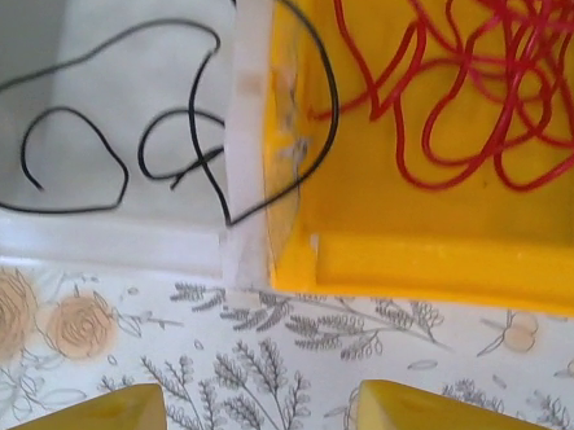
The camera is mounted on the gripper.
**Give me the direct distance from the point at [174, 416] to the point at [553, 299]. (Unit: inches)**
6 inches

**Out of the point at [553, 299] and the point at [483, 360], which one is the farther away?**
The point at [483, 360]

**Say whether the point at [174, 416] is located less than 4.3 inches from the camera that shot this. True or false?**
False

